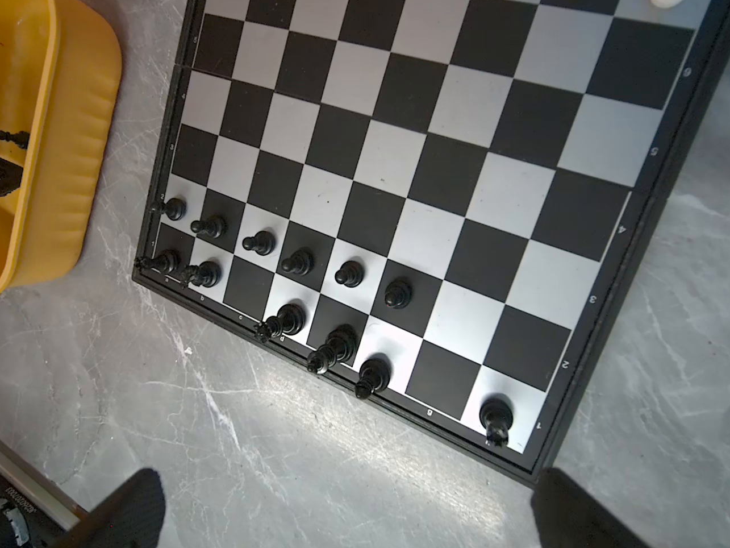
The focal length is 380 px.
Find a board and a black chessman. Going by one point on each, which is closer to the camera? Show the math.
Board: pixel (448, 127), depth ≈ 21.8 cm
Black chessman: pixel (286, 324), depth ≈ 24.6 cm
Depths: 21.8 < 24.6
Closer: board
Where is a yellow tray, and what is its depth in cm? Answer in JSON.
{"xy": [16, 61], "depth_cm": 36.5}
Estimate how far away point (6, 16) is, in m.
0.347
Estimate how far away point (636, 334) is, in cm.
21.1
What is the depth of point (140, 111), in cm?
32.3
